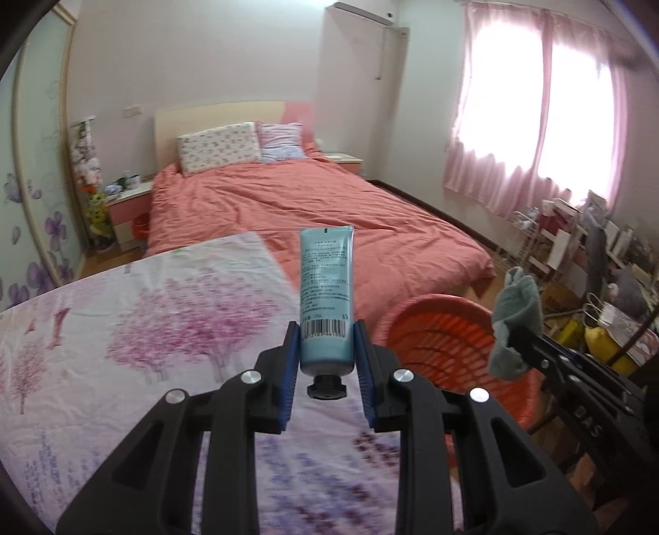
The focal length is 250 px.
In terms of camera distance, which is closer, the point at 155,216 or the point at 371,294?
the point at 371,294

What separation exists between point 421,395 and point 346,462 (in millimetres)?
182

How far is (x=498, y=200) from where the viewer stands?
1.837 meters

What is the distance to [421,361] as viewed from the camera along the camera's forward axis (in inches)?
18.68

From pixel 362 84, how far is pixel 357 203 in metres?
1.948

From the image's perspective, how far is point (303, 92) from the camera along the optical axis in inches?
80.16

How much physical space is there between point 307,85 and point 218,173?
1311 millimetres

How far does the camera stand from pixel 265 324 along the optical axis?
0.315 meters

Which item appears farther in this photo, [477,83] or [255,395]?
[477,83]

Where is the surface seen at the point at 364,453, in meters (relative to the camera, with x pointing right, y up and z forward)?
(0.035, -0.175, 0.191)

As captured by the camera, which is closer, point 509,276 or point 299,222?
point 509,276

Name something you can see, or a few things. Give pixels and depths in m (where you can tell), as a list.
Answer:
- cluttered rack (577, 235)
- sock (515, 321): 0.134 m
- salmon cover (330, 206): 1.319 m
- light blue tube (326, 288): 0.131 m

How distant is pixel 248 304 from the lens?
0.341m

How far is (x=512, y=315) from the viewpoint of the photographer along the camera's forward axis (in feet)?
0.455

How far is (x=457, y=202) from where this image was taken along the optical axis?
2.338 meters

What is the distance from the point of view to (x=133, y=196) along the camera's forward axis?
4.628 feet

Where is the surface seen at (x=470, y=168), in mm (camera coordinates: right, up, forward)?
(1380, 971, 2032)

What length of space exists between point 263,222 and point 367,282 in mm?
575
